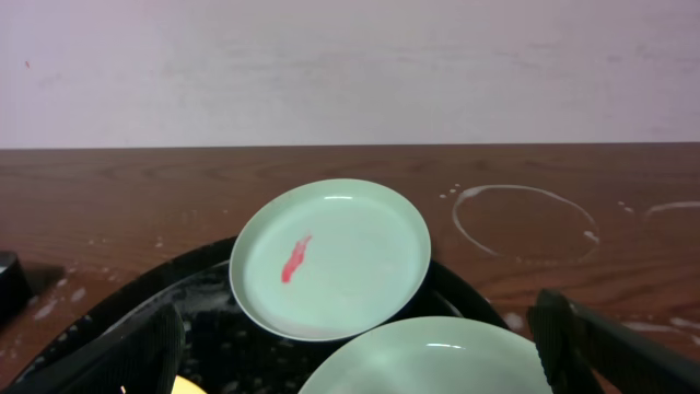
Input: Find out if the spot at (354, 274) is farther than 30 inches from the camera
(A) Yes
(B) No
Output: B
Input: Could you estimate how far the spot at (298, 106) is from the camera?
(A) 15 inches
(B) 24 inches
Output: B
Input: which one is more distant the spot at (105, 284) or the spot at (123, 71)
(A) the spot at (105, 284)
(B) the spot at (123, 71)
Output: B
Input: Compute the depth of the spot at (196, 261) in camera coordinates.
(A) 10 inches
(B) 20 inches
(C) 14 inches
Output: C
